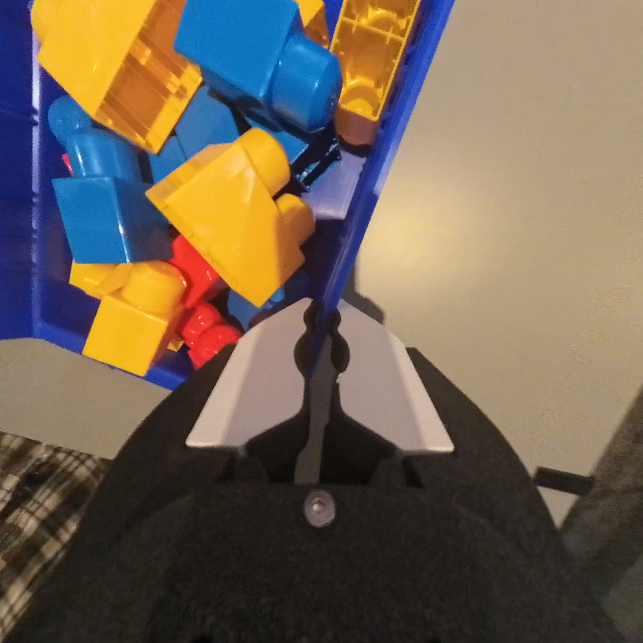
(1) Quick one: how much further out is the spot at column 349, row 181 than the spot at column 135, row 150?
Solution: Approximately 1.2 in
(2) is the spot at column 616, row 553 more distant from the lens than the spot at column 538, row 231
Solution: Yes
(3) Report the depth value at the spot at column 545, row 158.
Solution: Approximately 6.8 in
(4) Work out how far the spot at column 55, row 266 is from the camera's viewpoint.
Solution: Approximately 7.4 in
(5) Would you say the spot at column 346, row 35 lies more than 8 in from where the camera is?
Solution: No
